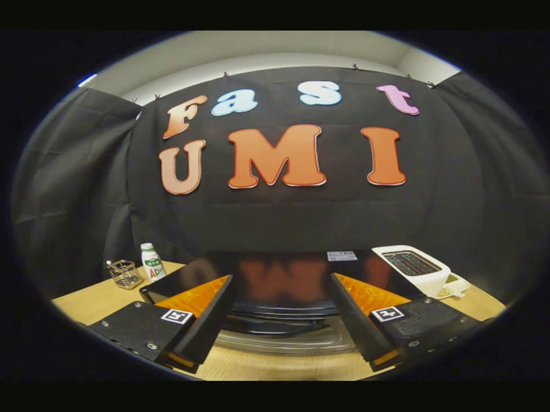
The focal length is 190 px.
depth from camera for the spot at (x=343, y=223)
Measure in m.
Close to 0.664 m.
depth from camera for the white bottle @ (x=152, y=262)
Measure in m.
Close to 0.437 m.
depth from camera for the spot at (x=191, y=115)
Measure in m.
Close to 0.785 m.
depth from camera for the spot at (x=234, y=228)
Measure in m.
Close to 0.753 m.
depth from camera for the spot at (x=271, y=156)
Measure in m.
Close to 0.701 m.
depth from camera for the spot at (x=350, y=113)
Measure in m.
Close to 0.631 m.
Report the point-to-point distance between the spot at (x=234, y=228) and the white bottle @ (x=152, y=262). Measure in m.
roughly 0.378 m
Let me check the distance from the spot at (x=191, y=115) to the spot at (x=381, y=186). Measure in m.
Close to 0.960 m.
